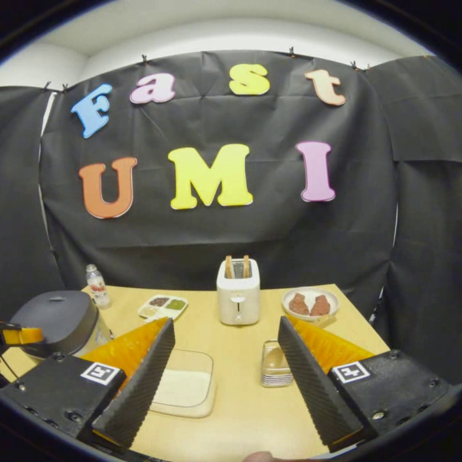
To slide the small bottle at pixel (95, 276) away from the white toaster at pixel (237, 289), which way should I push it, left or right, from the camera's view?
Left.
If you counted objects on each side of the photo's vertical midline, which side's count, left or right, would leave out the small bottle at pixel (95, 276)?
Right.
